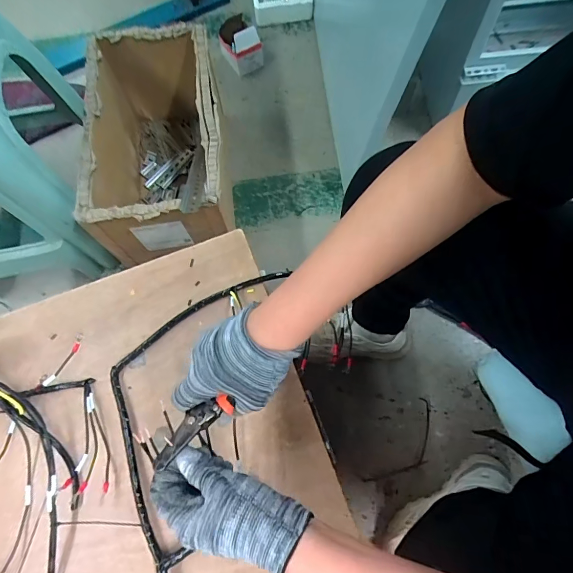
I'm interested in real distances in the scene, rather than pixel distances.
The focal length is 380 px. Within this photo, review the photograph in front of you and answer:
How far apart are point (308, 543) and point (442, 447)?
0.52m

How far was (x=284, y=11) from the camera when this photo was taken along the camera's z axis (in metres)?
1.12

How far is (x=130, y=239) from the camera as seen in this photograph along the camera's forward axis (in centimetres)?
73.2

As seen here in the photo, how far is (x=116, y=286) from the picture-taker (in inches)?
21.69

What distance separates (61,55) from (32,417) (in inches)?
46.13

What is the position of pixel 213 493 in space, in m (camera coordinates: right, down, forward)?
(-0.058, 0.165, 0.307)

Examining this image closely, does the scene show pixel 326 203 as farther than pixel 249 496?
Yes

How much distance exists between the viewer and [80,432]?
483 mm

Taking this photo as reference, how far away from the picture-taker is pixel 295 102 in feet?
3.65

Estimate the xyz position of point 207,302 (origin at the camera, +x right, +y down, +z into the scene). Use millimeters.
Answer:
(-109, 22, 531)

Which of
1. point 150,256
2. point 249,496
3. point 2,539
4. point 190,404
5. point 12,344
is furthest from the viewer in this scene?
point 150,256

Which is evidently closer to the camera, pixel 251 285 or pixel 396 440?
pixel 251 285

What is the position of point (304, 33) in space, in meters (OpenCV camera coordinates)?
(0.054, -0.753, 1.140)

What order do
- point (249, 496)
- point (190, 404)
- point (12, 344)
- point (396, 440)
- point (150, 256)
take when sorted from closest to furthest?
point (249, 496) → point (190, 404) → point (12, 344) → point (396, 440) → point (150, 256)

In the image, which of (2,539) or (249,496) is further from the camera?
(2,539)

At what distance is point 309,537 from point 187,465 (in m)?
0.12

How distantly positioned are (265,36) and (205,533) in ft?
4.10

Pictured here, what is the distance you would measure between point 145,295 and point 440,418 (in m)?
0.59

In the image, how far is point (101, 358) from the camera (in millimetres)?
519

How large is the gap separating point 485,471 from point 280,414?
0.40 m

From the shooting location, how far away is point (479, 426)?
73.0cm

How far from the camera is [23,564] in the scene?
17.42 inches

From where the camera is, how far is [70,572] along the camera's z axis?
0.43 metres
